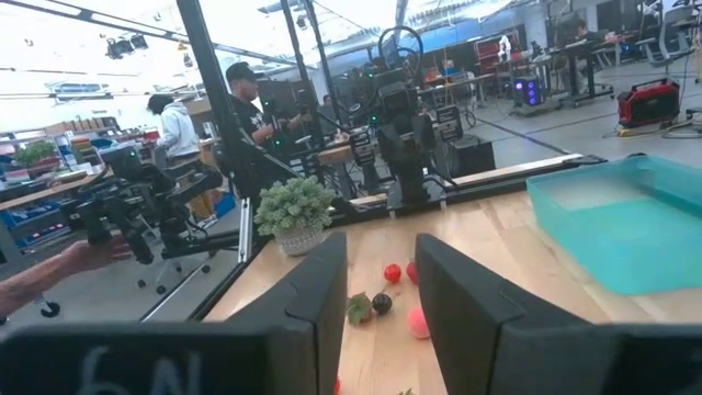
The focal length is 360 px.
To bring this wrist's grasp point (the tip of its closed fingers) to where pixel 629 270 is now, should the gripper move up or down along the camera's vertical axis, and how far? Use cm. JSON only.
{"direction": "down", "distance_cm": 5.5}

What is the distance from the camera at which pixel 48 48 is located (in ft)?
12.05

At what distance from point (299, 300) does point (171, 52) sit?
5.30 metres

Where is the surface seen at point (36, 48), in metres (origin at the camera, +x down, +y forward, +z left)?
(-1.513, 3.596, 3.190)

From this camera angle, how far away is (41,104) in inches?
142.17

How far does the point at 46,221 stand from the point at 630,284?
358.1 cm

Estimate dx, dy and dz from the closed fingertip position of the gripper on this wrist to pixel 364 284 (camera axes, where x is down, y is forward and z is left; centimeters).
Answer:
(11.0, 41.4, -1.2)

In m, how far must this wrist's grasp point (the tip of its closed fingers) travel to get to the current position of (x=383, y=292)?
0.40

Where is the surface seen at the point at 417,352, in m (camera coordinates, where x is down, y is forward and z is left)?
(0.159, 0.362, -0.069)

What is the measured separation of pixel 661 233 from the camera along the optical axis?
0.45 meters

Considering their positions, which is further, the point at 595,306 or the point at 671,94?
the point at 671,94

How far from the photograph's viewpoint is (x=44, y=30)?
3632 mm

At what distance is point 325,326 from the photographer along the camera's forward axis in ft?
0.21

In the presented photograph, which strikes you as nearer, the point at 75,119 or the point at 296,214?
the point at 296,214

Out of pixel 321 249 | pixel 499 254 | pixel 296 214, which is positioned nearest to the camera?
pixel 321 249

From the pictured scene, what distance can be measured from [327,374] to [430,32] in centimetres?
497.2

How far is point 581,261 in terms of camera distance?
0.43 m

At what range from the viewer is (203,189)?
101.2cm

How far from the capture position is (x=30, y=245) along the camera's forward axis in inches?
106.36

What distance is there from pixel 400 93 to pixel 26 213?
3308 millimetres

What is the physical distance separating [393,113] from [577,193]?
33.1 centimetres

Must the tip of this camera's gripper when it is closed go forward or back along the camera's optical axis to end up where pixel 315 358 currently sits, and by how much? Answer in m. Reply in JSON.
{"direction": "back", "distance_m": 0.053}

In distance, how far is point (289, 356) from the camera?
41mm

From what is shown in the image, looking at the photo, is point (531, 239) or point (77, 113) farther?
point (77, 113)

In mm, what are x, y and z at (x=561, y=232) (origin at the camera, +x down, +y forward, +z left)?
(47, 481, -288)

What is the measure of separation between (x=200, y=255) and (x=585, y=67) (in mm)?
5085

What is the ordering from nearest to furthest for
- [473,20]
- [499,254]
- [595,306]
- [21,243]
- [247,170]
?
[595,306]
[499,254]
[247,170]
[21,243]
[473,20]
